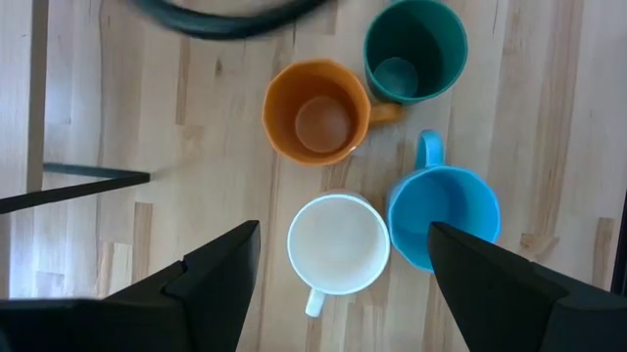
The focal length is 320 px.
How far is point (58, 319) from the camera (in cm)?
3.5
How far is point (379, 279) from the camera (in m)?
0.357
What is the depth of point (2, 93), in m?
0.224
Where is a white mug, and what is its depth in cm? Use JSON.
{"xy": [338, 244], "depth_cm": 30.7}
